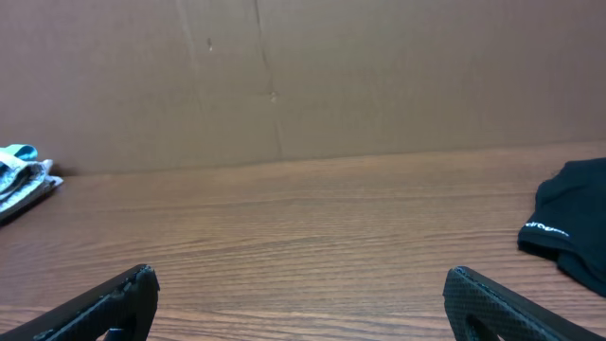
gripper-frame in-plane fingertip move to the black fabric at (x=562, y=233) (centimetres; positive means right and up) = [28.3, -12.9]
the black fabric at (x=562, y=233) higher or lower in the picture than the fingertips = higher
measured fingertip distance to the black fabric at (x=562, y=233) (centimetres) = 37.0
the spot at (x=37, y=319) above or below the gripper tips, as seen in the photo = below
